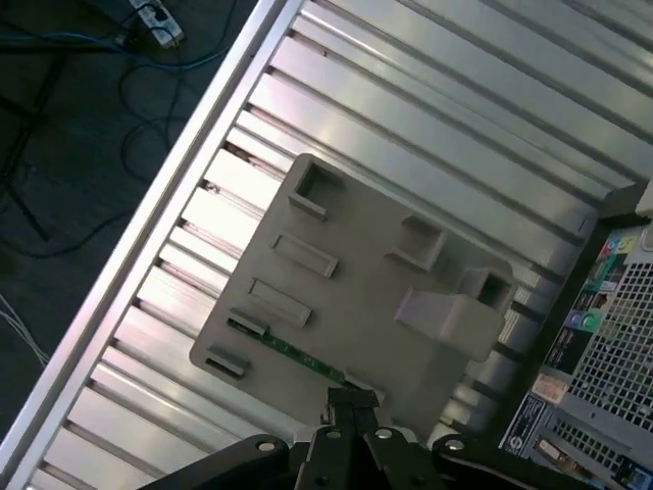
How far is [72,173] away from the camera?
116.3cm

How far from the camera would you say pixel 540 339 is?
1.127ft

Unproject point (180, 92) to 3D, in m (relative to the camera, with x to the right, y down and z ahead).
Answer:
(-0.427, -0.468, 1.186)

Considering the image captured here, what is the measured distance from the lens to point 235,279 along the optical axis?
0.346 metres

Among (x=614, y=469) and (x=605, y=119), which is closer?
(x=614, y=469)

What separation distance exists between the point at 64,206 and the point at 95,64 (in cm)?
42.7

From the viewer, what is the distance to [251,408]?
35.0 cm

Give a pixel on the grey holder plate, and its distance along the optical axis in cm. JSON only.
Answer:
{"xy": [356, 275], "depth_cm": 34.9}

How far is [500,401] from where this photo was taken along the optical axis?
0.350 meters

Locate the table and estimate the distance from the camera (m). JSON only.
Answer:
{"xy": [409, 101], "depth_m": 0.366}

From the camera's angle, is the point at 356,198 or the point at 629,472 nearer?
the point at 629,472

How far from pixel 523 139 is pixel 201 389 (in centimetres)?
36.6

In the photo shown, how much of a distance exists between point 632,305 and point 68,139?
1353 millimetres

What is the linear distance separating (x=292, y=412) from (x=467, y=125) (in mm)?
298

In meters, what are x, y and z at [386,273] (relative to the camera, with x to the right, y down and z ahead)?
(0.053, 0.019, 0.350)

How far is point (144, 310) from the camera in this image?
356 millimetres

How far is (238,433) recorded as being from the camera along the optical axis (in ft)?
1.145

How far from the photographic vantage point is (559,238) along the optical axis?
14.29 inches

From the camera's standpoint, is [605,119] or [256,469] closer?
[256,469]
